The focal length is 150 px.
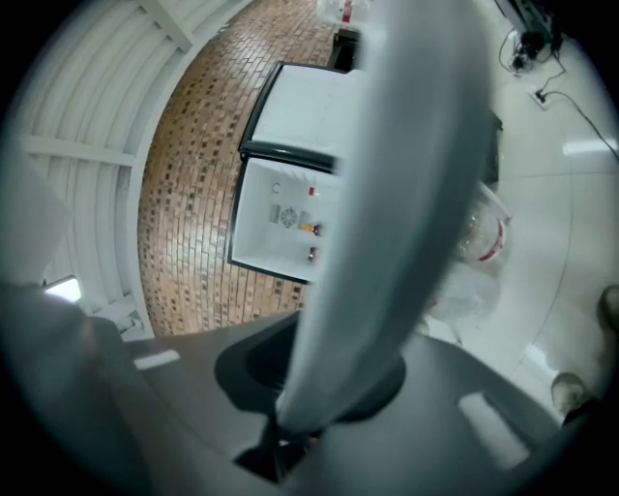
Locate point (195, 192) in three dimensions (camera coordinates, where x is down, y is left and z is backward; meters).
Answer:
(-0.329, 0.738, -0.751)

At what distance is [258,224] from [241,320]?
757 millimetres

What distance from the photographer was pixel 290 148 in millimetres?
365

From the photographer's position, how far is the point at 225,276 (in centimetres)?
85.4

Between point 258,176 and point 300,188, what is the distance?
193 millimetres

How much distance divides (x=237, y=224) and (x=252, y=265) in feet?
0.51

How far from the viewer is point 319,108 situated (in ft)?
1.10

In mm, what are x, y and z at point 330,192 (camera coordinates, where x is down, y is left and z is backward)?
(-189, -65, -511)

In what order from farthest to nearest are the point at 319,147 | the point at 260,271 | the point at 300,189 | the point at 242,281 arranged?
the point at 242,281, the point at 300,189, the point at 260,271, the point at 319,147

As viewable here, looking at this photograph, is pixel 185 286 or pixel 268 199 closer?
pixel 268 199

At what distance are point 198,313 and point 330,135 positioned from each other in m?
1.39

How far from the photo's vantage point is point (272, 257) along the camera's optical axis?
0.59 meters

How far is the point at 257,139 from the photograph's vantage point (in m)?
0.36

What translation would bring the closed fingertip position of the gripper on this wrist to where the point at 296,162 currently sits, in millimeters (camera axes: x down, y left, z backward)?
(-295, 40, -291)

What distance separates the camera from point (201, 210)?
0.77 m

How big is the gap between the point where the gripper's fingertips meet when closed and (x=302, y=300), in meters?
0.84

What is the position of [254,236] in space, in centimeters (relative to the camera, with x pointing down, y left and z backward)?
(-3.1, 24.5, -59.6)

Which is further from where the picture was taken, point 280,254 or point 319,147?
point 280,254

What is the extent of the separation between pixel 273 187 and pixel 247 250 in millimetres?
298

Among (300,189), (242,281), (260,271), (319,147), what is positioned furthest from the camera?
(242,281)

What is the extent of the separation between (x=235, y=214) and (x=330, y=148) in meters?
0.36

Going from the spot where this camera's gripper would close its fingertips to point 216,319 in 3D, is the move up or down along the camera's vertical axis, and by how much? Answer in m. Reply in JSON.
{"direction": "down", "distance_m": 0.517}

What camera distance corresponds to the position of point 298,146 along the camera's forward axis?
0.36 m

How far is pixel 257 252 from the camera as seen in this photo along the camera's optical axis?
0.59m

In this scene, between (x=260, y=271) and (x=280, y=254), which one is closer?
(x=260, y=271)

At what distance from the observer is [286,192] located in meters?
0.62
